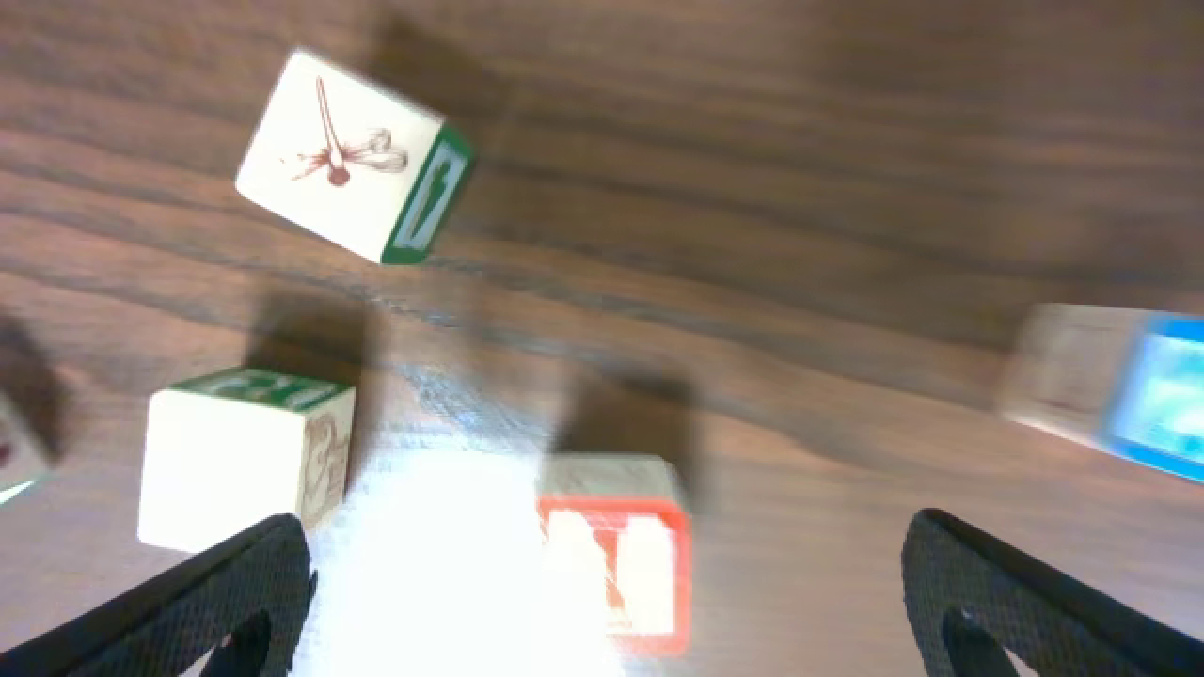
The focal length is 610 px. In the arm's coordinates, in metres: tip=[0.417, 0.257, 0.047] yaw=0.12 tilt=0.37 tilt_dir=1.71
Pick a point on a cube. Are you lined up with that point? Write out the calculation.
Cube: at (612, 501)
Spot straight below the gripper: (597, 505)
Offset right in the picture ≈ 0.003 m
Offset up in the picture ≈ 0.001 m
Picture right, in the arm's axes = (cos(yaw), sin(yaw)) = (cos(0.12), sin(0.12)) = (0.993, 0.120)
Picture up, in the arm's axes = (-sin(yaw), cos(yaw)) = (-0.120, 0.993)
Move = offset right · picture right + offset up · picture up = 0.003 · (0.993, 0.120) + 0.001 · (-0.120, 0.993) = (0.003, 0.001) m
Target = tip + move = (0.417, 0.257) + (0.003, 0.001) = (0.420, 0.258) m
Length of the move = √(0.003² + 0.001²) = 0.003 m
Lined up (within 0.02 m)? 0.003 < 0.02, so yes
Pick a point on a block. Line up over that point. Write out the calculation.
Block: at (358, 162)
Spot straight below the gripper: (597, 505)
Offset right in the picture ≈ -0.044 m
Offset up in the picture ≈ 0.066 m
Picture right, in the arm's axes = (cos(yaw), sin(yaw)) = (cos(0.12), sin(0.12)) = (0.993, 0.120)
Picture up, in the arm's axes = (-sin(yaw), cos(yaw)) = (-0.120, 0.993)
Move = offset right · picture right + offset up · picture up = -0.044 · (0.993, 0.120) + 0.066 · (-0.120, 0.993) = (-0.052, 0.060) m
Target = tip + move = (0.417, 0.257) + (-0.052, 0.060) = (0.365, 0.317) m
Length of the move = √((-0.052)² + 0.060²) = 0.079 m
Lined up to begin with (within 0.02 m)? 0.079 ≥ 0.02, so no
